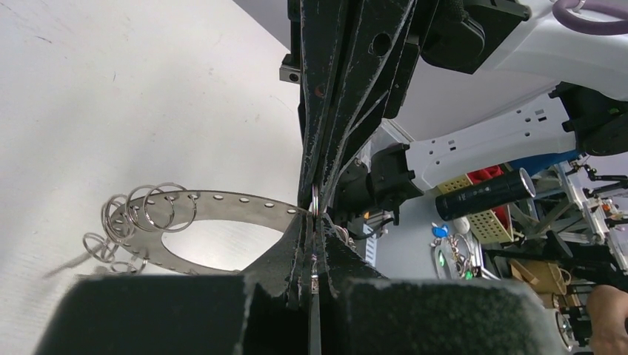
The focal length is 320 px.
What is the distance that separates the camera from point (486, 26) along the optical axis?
0.215 meters

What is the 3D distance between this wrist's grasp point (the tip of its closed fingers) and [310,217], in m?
0.017

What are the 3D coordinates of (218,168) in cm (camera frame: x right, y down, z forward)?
(-13.0, -1.5, 42.3)

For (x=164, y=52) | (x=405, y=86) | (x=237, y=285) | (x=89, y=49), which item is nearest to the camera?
(x=237, y=285)

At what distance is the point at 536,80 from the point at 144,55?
73.2 centimetres

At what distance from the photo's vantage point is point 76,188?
1.013 ft

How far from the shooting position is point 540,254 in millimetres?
2833

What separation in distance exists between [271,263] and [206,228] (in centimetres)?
32.3

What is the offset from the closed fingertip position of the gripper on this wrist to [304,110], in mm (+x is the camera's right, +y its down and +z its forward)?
(-6, -55, 21)

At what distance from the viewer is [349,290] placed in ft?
0.115

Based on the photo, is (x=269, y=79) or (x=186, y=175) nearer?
(x=186, y=175)

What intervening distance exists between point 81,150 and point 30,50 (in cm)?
11.5

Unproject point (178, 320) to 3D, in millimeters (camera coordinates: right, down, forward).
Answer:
(-13, 14, 31)

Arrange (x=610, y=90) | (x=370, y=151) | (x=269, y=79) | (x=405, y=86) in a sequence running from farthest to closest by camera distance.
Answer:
(x=370, y=151) > (x=269, y=79) > (x=610, y=90) > (x=405, y=86)

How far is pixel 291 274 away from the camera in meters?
0.076

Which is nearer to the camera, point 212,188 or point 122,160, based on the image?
point 122,160

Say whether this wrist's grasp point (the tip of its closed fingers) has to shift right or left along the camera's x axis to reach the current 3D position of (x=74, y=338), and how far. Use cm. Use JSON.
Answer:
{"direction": "left", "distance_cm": 2.1}

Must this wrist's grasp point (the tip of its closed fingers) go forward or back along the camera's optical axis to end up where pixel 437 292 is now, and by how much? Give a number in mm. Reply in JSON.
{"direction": "back", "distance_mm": 117}

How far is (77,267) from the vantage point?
28.8 cm

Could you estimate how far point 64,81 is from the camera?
13.18 inches

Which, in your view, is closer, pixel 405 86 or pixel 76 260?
pixel 405 86

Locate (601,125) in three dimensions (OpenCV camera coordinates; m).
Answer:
(0.309, -0.060, 0.346)

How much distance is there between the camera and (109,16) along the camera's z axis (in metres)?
0.396

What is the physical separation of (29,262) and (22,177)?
0.249 ft

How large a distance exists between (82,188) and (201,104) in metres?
0.184

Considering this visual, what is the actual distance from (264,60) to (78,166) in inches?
13.69

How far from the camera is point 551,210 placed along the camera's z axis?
121.68 inches
